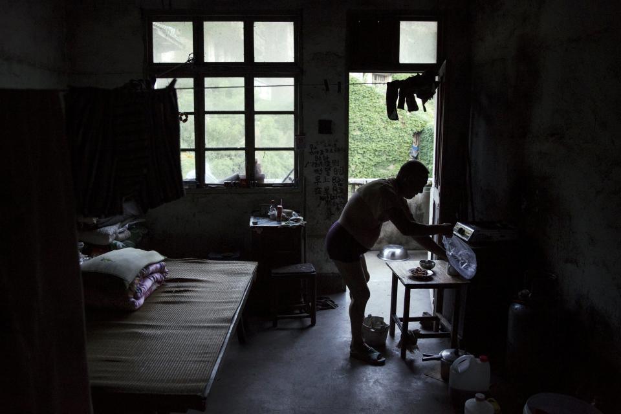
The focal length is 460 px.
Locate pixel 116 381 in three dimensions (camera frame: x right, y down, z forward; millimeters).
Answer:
(-1003, 903, 2361)

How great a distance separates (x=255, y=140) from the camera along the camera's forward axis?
578 centimetres

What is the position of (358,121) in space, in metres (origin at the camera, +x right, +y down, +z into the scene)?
(1.14, -2.03, 10.94)

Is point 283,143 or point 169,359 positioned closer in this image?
point 169,359

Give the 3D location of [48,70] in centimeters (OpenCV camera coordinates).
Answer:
(-299, -156, 521)

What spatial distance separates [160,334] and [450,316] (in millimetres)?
2698

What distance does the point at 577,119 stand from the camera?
3.38 m

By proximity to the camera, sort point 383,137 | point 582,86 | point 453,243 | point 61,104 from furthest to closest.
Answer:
point 383,137 → point 453,243 → point 582,86 → point 61,104

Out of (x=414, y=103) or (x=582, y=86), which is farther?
(x=414, y=103)

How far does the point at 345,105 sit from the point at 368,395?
3.47m

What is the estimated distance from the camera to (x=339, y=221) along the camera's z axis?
400cm

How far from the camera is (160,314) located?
327cm

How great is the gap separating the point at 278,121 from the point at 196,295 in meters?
2.84

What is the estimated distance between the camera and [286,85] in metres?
5.70

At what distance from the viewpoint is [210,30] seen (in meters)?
5.61

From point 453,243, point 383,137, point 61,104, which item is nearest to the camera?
point 61,104

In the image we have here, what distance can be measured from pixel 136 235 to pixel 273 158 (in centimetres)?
190

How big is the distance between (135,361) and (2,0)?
4.07 meters

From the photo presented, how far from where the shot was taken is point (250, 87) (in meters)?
5.66

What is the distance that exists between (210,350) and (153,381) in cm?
42

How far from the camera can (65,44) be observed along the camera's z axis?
5.55 metres

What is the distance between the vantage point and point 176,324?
3.10 meters

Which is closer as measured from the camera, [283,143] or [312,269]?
[312,269]
